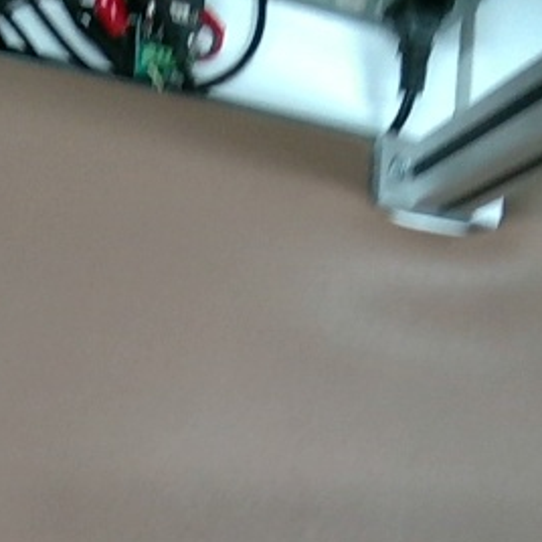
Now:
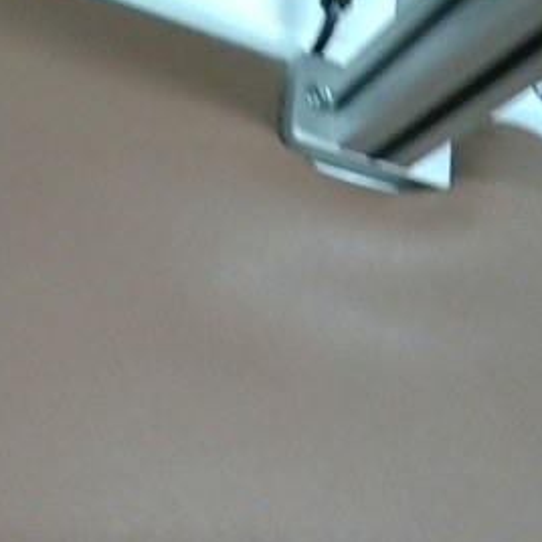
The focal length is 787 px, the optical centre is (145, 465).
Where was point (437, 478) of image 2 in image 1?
[486, 451]
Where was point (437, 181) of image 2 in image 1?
[491, 222]
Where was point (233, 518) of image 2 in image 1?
[337, 485]
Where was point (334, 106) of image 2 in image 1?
[411, 174]
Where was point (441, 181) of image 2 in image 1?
[494, 222]
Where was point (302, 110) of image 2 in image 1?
[386, 179]
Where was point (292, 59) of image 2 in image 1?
[376, 136]
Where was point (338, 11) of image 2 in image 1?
[414, 94]
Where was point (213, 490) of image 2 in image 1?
[323, 465]
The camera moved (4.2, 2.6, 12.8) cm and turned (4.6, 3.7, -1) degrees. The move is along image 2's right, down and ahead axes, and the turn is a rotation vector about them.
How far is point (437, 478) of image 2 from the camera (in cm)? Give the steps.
Match in image 1: (486, 451)
Lens distortion: small
Corrected for the turn = (486, 451) rotated by (-4.6, -3.7, 1) degrees = (427, 519)
Shift in y = 519 - 478 = 41 px
Pixels from centre = 519 - 465 = 54 px
Depth = (focal length * move down - pixels from centre * move ahead) / shift = (787 * 2.6 - 54 * 12.8) / 41 = (2046.2 - 691.2) / 41 = 1355 / 41 = 33.0 cm
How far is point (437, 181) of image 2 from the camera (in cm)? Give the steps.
Match in image 1: (491, 222)
Lens distortion: small
Corrected for the turn = (491, 222) rotated by (-4.6, -3.7, 1) degrees = (429, 300)
Shift in y = 300 - 181 = 119 px
Pixels from centre = 300 - 465 = -165 px
Depth = (focal length * move down - pixels from centre * move ahead) / shift = (787 * 2.6 - (-165) * 12.8) / 119 = (2046.2 - (-2112)) / 119 = 4158.2 / 119 = 34.9 cm
